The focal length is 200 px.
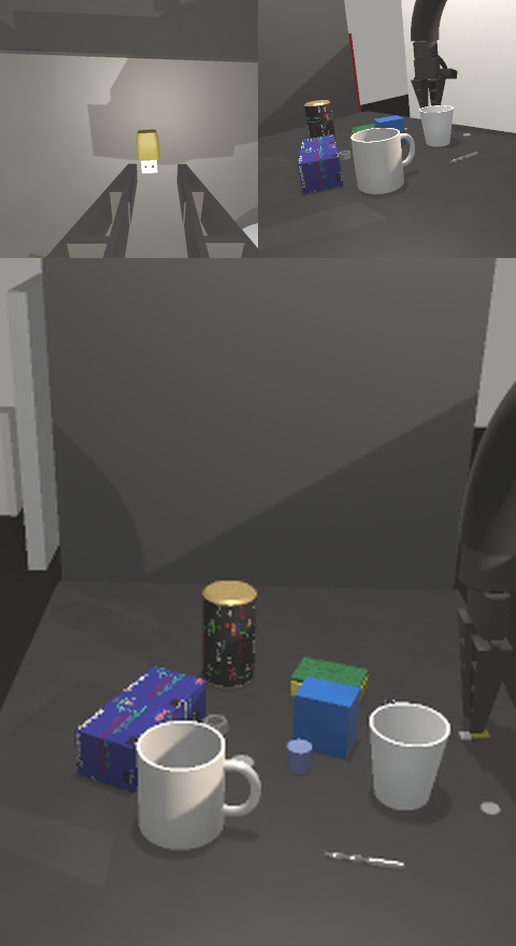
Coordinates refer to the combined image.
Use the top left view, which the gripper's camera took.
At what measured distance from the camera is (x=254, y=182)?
14.8 cm

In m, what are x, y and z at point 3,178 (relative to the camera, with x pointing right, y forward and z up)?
(-0.096, 0.175, -0.039)

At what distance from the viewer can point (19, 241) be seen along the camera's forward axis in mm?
199

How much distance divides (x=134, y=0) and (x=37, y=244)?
874 mm

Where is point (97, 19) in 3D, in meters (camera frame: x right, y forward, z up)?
(-0.123, 0.850, 0.450)

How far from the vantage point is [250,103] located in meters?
0.13

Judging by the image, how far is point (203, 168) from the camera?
0.492 feet

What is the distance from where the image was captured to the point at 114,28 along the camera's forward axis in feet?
2.79

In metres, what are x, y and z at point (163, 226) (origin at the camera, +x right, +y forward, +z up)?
(0.032, 0.175, -0.088)

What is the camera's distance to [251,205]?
0.512 feet

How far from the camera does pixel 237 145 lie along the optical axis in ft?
0.46

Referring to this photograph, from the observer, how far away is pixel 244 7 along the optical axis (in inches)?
29.28

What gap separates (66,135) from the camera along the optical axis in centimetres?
15.5
